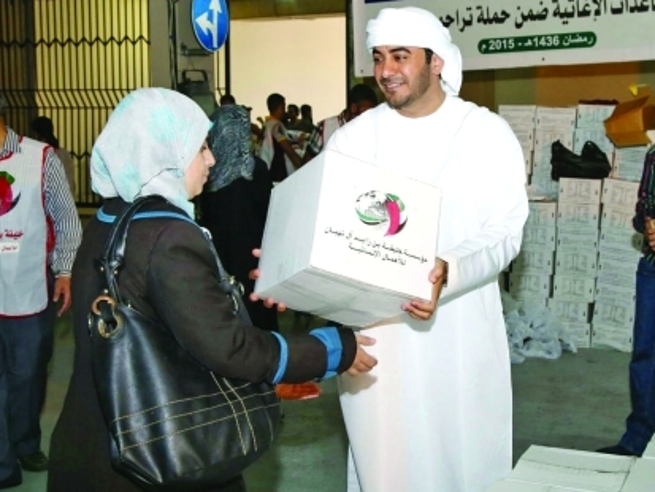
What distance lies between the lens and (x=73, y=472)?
1.81 meters

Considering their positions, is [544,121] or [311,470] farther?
[544,121]

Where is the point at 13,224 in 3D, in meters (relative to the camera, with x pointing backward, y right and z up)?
(-3.55, -1.17, 0.08)

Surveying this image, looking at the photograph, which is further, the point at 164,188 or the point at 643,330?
the point at 643,330

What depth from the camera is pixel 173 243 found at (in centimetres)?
168

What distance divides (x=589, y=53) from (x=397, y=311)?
187 inches

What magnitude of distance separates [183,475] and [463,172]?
1.14 meters

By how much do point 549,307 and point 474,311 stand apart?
148 inches

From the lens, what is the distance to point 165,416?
1.66 m

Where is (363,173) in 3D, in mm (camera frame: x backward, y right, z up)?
(-1884, 75, 148)

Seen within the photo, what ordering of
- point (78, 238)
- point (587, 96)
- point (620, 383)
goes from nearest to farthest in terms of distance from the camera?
point (78, 238), point (620, 383), point (587, 96)

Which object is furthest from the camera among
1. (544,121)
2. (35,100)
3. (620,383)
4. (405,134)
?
(35,100)

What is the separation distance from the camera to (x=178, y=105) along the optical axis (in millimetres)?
1803

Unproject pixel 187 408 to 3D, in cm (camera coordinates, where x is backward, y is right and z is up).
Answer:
(-168, -25, -29)

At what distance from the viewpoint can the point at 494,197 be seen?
2.40 meters

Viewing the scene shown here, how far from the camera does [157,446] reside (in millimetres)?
1645

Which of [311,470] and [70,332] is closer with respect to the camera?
[311,470]

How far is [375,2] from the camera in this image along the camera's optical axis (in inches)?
281

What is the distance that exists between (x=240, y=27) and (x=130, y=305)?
1719 centimetres

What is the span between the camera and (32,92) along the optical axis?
1384 cm

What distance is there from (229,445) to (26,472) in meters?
2.55

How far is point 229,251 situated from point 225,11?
2.66m

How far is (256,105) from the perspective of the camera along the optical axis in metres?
18.5
